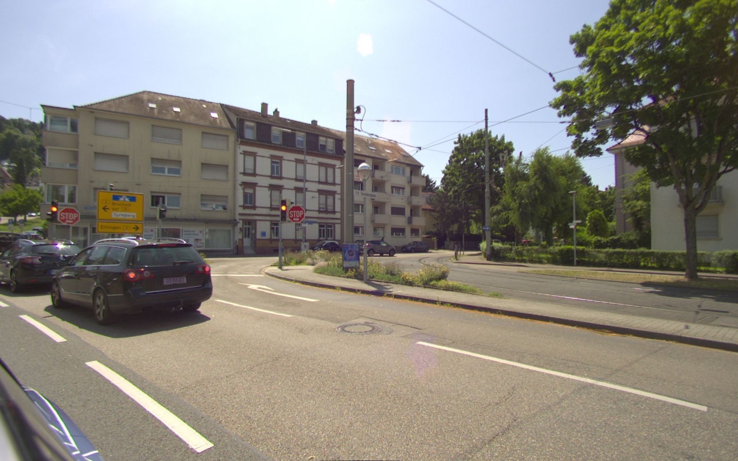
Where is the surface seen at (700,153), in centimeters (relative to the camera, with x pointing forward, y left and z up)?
(1361, -1198, 261)

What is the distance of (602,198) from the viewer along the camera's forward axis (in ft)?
208

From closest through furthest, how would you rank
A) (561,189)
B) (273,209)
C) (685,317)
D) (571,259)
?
(685,317) → (571,259) → (561,189) → (273,209)

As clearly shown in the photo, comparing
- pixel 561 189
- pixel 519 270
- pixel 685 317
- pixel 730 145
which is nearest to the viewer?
pixel 685 317

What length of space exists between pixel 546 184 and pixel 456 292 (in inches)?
844

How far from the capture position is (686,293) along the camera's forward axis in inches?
473

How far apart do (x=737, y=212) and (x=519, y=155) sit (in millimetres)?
13310

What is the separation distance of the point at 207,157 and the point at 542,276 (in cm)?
3173

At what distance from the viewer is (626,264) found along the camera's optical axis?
2221 centimetres

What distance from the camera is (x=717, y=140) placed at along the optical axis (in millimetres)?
13097

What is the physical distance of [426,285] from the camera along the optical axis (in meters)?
11.1

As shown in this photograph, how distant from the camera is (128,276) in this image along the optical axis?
21.3 feet

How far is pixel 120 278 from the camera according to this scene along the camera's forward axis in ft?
20.8

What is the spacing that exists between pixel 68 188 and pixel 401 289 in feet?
112

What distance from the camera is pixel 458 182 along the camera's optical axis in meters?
41.5

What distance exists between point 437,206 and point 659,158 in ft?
158

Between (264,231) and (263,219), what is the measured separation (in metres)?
1.24

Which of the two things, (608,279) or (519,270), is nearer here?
(608,279)

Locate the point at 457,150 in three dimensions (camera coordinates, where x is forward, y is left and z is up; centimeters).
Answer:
(4017, -988, 801)

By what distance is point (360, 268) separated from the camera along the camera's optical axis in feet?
47.7

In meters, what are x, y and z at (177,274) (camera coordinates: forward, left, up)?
(6.90, 3.35, -0.78)

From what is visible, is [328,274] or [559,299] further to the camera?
[328,274]

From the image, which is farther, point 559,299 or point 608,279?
point 608,279
